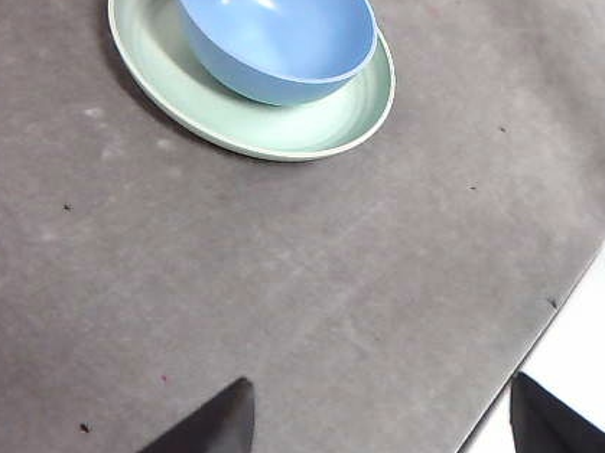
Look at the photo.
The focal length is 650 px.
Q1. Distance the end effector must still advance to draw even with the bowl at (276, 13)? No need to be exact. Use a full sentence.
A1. Looking down the gripper's axis, the fingertips are behind the bowl at (276, 13) by 16 in.

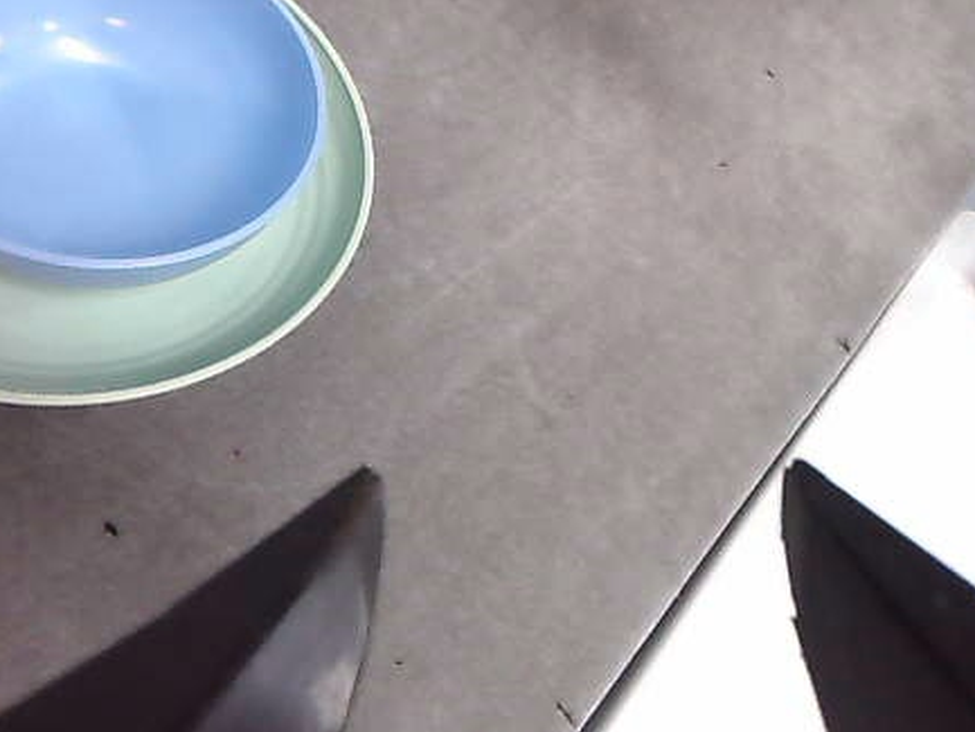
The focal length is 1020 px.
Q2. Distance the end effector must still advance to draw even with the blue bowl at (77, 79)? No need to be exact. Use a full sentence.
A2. Looking down the gripper's axis, the fingertips are behind the blue bowl at (77, 79) by 10 in.

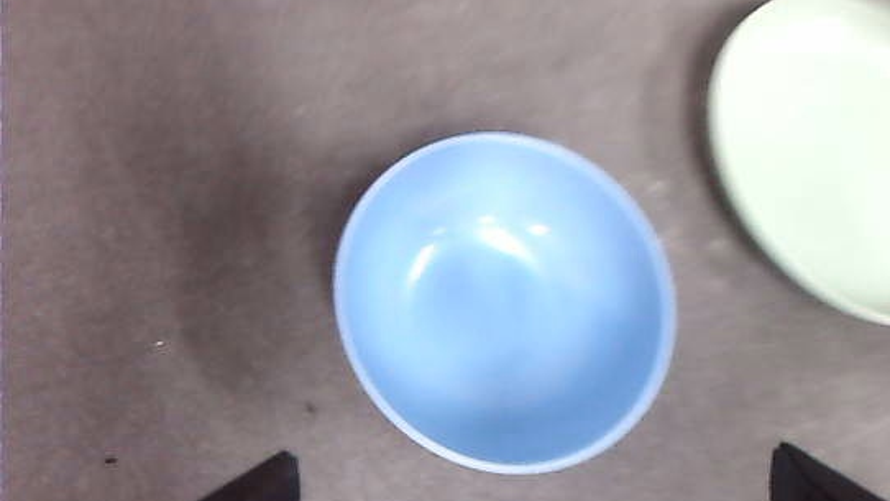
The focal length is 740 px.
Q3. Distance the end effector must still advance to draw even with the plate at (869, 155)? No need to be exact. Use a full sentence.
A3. Looking down the gripper's axis, the fingertips are behind the plate at (869, 155) by 13 in.

